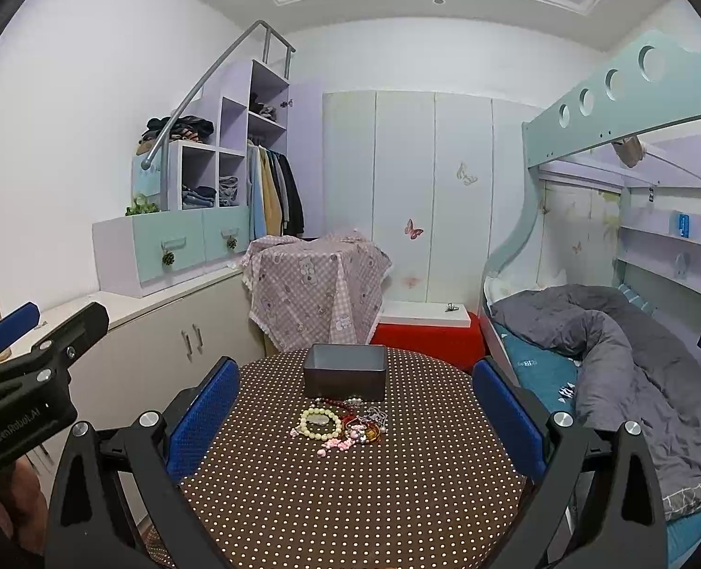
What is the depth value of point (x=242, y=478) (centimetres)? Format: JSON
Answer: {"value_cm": 29.7}
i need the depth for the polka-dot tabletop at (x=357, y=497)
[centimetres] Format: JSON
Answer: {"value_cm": 28.0}
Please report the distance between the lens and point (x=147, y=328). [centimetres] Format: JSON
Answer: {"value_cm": 73.8}
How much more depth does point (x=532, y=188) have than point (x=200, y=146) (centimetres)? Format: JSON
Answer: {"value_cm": 50.7}
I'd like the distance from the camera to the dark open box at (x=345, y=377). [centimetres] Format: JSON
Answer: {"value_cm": 46.6}
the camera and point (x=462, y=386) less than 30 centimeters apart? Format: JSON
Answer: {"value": false}
